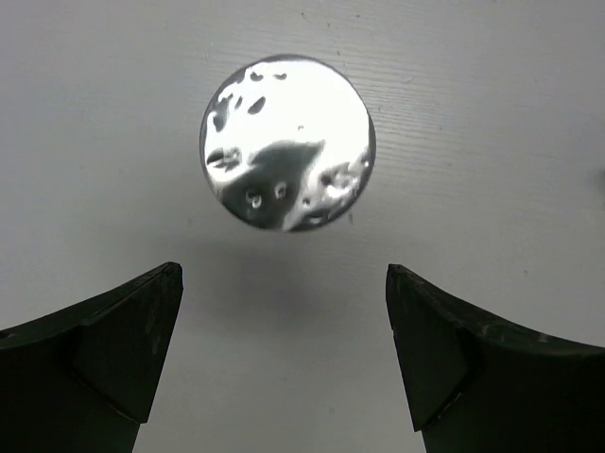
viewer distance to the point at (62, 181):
27.0 centimeters.
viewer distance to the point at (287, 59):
11.5 centimeters.
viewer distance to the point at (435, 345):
9.6 centimeters.
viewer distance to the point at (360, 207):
27.2 centimeters.
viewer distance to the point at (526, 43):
24.9 centimeters.
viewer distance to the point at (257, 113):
11.4 centimeters.
